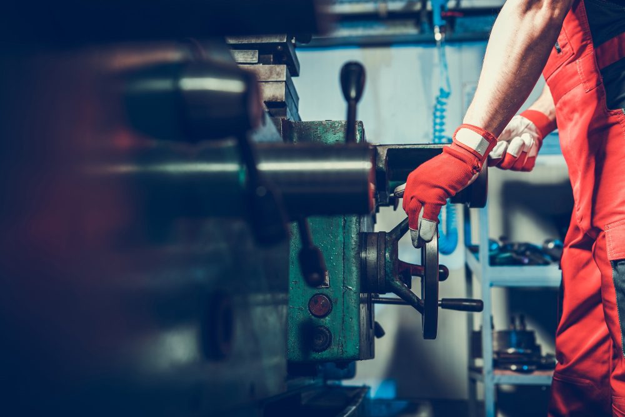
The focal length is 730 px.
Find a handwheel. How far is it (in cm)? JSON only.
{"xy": [402, 276], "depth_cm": 130.5}
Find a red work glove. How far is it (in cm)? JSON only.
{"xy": [442, 179], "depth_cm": 124.3}
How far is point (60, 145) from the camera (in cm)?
58.3
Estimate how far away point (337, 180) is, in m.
0.714
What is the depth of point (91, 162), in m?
0.597
